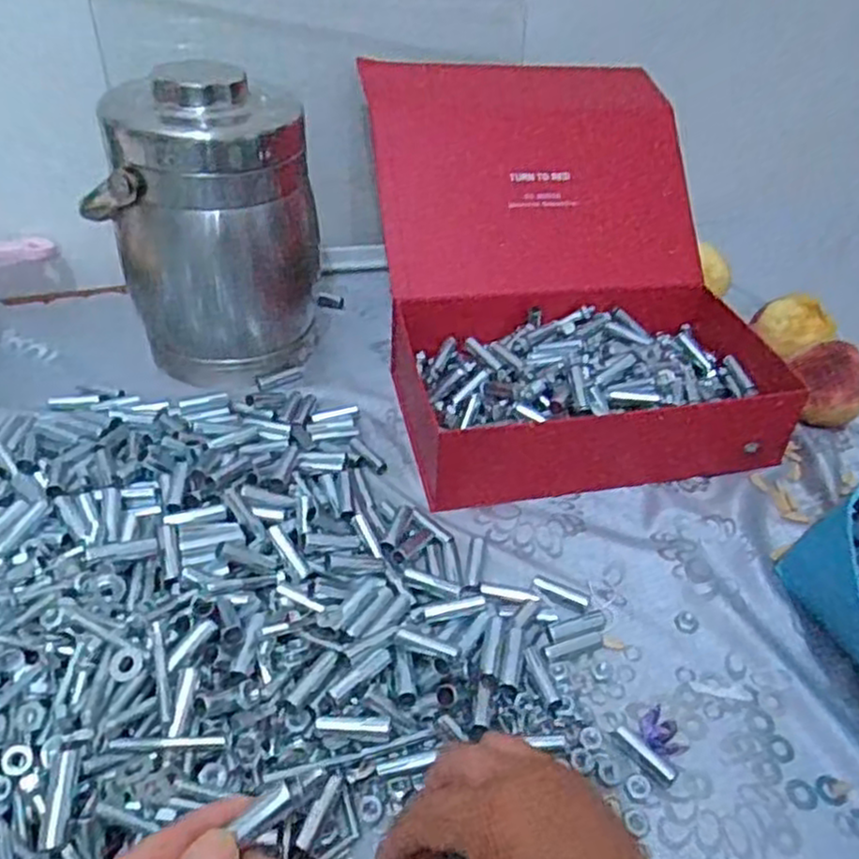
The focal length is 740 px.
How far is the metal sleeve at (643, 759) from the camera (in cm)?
41.1
